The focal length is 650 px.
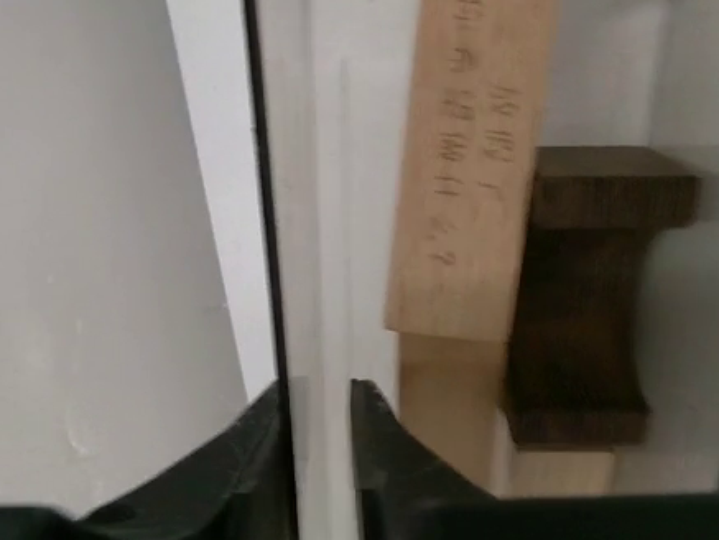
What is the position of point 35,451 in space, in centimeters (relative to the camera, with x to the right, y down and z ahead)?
(-22.8, 12.8, 43.7)

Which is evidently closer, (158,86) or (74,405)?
(74,405)

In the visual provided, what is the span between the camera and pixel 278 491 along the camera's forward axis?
10.1 cm

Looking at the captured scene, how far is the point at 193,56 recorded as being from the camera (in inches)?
14.66

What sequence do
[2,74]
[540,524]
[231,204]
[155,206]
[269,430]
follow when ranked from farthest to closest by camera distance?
[155,206], [2,74], [231,204], [269,430], [540,524]

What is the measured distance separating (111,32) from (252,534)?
46.9cm

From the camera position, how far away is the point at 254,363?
15.89 inches

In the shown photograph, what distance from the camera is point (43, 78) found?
44.2cm

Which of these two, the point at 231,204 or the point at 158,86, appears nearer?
the point at 231,204

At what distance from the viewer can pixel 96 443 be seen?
45.8 cm

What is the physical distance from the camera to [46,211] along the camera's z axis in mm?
443

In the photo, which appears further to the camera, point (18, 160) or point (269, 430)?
point (18, 160)

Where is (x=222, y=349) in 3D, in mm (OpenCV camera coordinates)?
(-109, 64, 510)

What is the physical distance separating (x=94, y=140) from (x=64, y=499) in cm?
25.8

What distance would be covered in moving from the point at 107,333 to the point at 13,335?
2.43 inches

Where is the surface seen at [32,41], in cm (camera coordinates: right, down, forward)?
(-22.1, -15.3, 43.8)

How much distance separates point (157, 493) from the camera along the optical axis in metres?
0.08

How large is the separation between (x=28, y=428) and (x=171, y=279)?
14.6 centimetres

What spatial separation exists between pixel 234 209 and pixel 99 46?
186mm

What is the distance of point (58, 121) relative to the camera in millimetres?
447

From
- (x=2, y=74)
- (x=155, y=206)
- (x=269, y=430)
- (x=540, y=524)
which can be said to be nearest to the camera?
(x=540, y=524)

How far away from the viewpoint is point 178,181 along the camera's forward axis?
490mm

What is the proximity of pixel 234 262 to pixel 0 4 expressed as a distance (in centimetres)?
23.5
